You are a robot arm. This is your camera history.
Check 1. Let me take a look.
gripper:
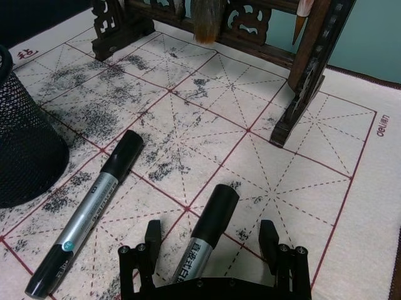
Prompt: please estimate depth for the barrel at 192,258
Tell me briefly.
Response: About 15.9 cm.

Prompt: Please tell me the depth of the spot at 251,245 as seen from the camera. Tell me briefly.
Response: Around 17.9 cm.

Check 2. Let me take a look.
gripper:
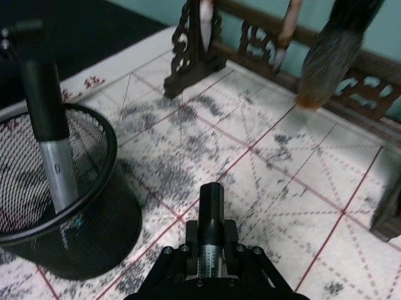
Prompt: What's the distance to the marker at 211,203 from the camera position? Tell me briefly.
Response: 16.8 cm.

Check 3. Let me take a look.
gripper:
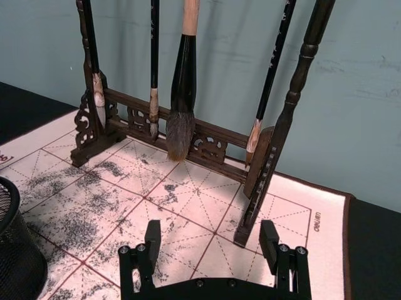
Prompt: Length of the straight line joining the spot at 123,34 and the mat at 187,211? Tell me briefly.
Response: Straight line: 29.6 cm.

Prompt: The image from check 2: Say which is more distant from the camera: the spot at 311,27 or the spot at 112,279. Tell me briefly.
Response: I'd go with the spot at 311,27.

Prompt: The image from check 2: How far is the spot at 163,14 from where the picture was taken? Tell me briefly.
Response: 43.2 cm, roughly.

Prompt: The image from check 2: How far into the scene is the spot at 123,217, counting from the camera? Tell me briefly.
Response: 16.9 cm from the camera.

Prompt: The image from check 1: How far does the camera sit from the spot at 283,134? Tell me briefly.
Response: The spot at 283,134 sits about 22.3 cm away.

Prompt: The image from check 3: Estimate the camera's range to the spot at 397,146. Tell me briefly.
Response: It's 31.3 cm away.

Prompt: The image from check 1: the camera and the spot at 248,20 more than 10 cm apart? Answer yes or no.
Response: Yes.

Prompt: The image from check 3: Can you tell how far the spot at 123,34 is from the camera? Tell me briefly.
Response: The depth is 39.2 cm.

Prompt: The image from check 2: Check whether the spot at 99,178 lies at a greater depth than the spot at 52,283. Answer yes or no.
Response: No.

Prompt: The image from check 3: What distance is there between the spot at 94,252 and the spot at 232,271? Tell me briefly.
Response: 14.4 cm or so.

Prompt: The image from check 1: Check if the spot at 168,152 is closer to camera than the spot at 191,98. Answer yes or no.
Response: Yes.

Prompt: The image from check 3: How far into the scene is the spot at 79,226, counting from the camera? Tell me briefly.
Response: Estimated at 27.6 cm.

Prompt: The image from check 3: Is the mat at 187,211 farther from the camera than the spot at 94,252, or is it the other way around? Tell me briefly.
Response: The mat at 187,211 is deeper.

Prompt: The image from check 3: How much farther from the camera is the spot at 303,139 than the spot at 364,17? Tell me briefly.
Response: It's 8.9 cm farther away.

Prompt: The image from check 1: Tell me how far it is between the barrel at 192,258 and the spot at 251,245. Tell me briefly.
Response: approx 4.7 cm

